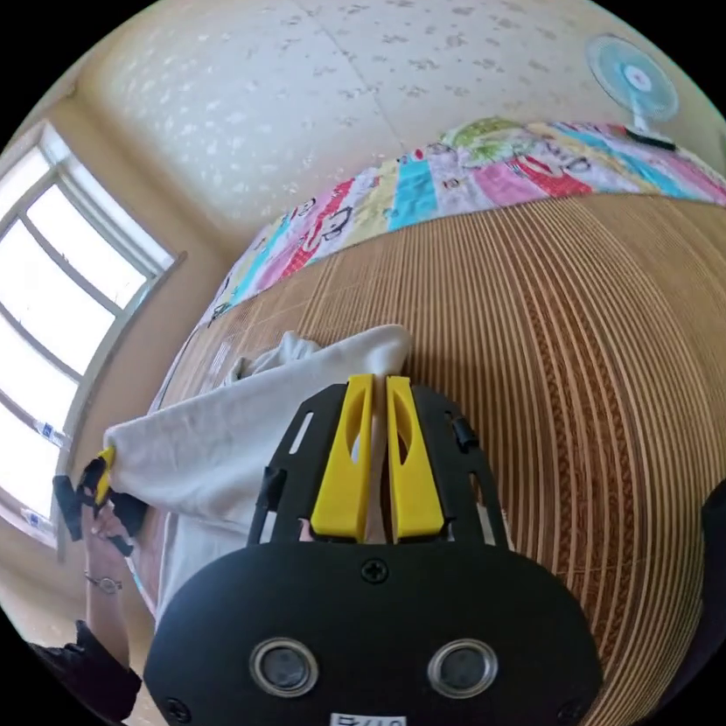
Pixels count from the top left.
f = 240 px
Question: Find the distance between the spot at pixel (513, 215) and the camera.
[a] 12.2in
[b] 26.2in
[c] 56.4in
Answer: a

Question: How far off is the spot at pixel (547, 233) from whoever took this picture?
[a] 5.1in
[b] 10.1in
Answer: b

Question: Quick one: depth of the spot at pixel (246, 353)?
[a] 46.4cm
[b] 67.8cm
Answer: a

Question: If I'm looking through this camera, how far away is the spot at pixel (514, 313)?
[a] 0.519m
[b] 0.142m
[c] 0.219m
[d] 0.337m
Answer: c

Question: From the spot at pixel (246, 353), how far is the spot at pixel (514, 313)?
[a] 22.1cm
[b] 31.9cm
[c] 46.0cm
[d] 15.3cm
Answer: c

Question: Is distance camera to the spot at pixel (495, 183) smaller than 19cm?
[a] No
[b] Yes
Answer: a

